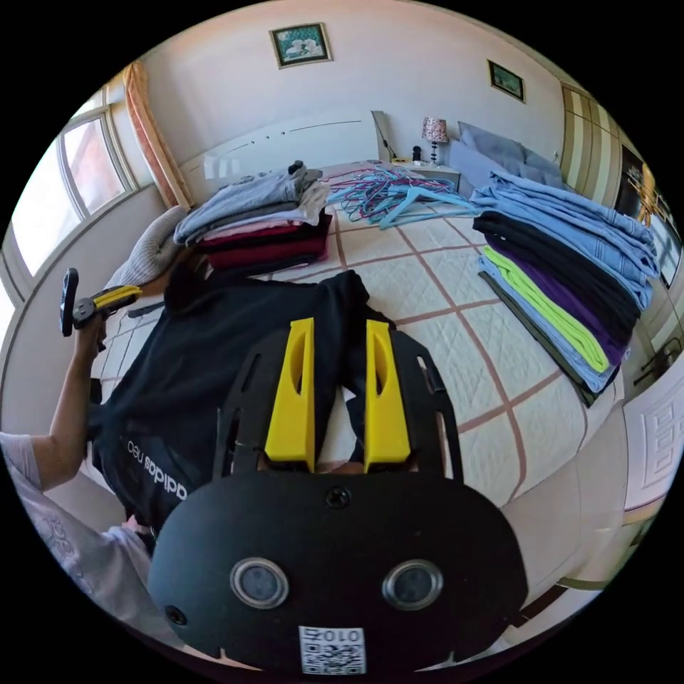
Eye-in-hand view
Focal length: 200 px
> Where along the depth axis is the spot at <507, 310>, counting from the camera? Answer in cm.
31.7 cm
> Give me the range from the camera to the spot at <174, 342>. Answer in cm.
36.5 cm
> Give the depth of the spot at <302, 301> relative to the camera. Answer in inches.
12.5 in
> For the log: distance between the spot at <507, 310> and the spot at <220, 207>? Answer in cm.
61.3 cm
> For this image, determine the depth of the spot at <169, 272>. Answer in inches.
15.7 in
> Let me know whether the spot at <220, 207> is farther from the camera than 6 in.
Yes
